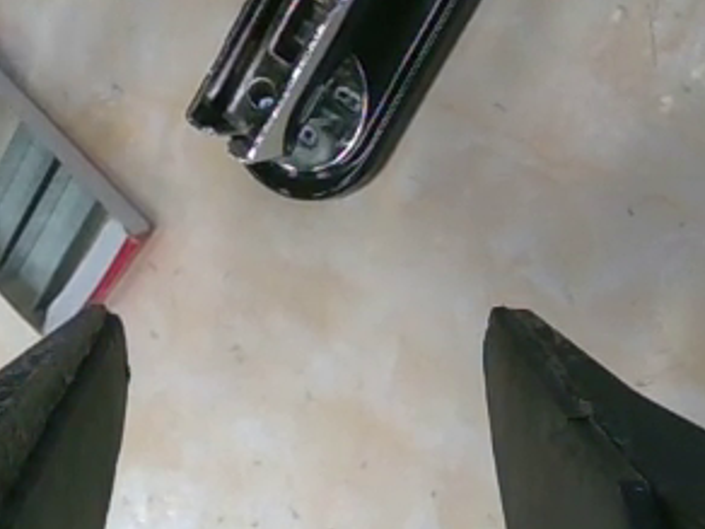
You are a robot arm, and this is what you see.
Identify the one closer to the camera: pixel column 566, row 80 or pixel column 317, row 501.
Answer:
pixel column 566, row 80
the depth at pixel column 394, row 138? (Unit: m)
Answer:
0.204
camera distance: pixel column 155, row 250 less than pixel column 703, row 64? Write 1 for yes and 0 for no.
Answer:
0
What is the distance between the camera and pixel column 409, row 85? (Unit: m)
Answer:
0.195
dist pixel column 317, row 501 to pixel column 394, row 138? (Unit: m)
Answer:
0.082
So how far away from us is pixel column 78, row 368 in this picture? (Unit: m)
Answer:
0.118
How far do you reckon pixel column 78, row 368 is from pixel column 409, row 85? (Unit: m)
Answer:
0.098
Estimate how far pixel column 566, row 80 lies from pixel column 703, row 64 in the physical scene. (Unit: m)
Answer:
0.024
